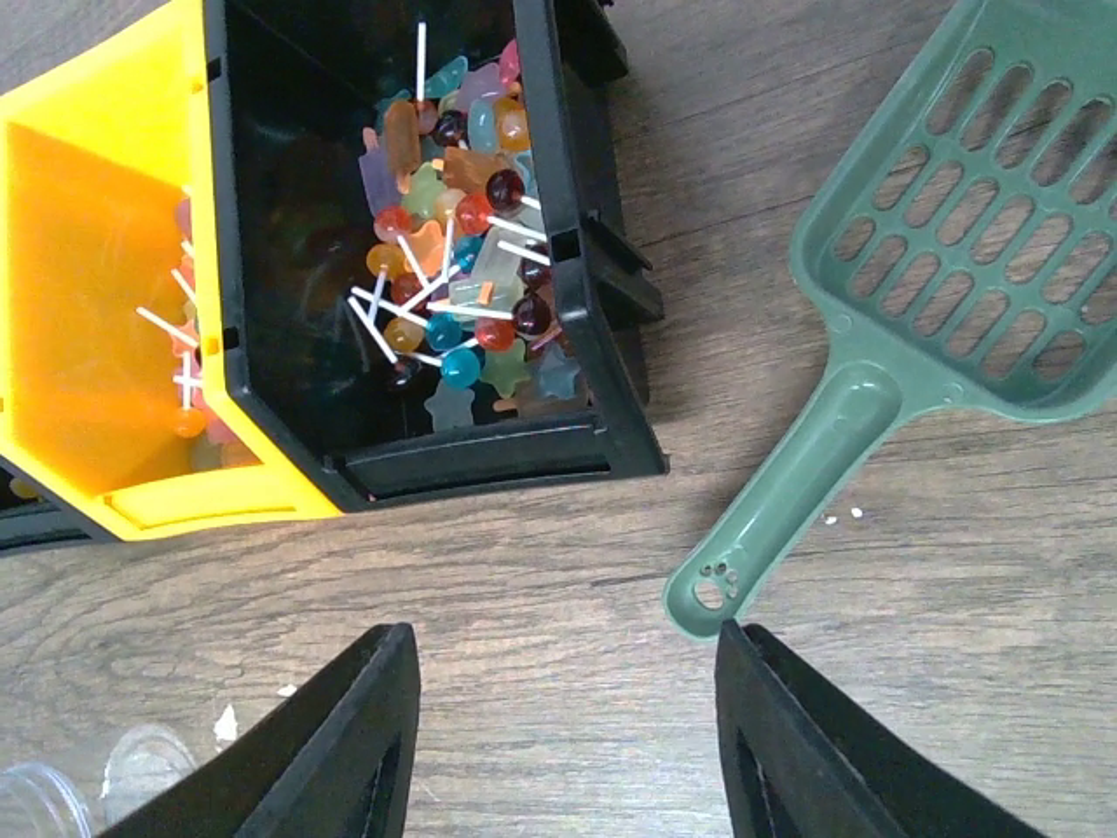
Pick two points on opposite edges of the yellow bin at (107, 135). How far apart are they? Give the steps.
Actual size: about 18.3 cm
Opposite edges: (57, 68), (183, 531)
Size in pixels = sqrt((183 - 57)^2 + (531 - 68)^2) = 480 px
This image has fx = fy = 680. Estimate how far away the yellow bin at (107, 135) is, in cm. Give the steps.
Depth = focal length * actual size / size in pixels = 680 * 18.3 / 480 = 25.9 cm
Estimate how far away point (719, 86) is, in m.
0.23
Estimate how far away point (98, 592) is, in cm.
34.8
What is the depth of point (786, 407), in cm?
21.5
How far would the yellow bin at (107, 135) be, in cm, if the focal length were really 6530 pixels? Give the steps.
Depth = focal length * actual size / size in pixels = 6530 * 18.3 / 480 = 249.0 cm
